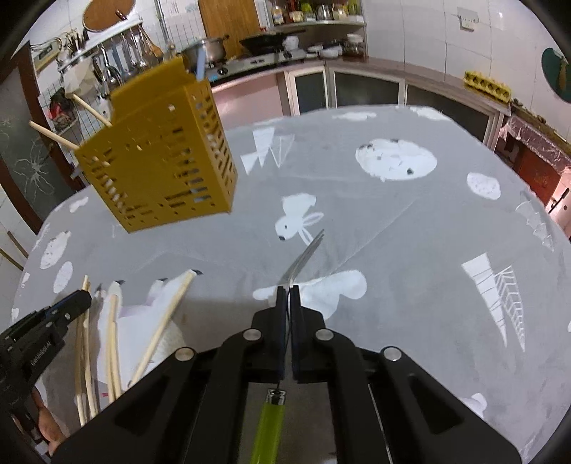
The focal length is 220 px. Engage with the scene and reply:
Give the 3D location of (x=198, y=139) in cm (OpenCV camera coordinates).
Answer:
(-7.3, -7.9, 16.1)

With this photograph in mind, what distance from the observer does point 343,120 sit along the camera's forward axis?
0.313 metres

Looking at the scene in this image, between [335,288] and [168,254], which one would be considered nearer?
[335,288]

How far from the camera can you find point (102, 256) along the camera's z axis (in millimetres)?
209

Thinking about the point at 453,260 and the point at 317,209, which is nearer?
the point at 453,260

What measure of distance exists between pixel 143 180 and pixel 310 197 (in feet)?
0.552

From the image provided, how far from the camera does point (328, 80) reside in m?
1.146

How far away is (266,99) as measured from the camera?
108.6 cm

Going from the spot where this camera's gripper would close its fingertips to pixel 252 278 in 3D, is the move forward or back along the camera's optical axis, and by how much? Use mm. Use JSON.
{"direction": "forward", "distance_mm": 35}

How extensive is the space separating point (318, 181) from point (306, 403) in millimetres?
201

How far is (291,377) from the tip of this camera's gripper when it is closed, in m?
0.053

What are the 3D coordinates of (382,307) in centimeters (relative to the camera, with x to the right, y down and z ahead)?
(6.5, 4.9, 13.3)

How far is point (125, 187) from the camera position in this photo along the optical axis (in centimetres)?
18.3

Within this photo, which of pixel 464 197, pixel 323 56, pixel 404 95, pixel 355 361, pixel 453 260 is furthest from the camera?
pixel 323 56

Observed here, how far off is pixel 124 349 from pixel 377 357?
193mm

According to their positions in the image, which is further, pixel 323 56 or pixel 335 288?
pixel 323 56

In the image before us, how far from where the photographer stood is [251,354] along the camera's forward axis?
73 millimetres

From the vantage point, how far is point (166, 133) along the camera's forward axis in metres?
0.151

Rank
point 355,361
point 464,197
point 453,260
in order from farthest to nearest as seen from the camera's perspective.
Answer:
point 464,197 > point 453,260 > point 355,361

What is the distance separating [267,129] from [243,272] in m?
0.255

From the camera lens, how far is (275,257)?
173 millimetres

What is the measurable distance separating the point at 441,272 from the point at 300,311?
0.401ft

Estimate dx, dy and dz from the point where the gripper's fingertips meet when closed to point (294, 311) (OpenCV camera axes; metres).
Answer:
(0.003, -0.001, -0.032)

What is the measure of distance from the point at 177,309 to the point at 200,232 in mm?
82

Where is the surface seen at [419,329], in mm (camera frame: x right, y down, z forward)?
(88, 63, 117)

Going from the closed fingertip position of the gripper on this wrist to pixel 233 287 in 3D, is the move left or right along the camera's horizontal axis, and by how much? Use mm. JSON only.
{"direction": "left", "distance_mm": 42}

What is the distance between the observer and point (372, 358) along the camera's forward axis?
7.0 cm
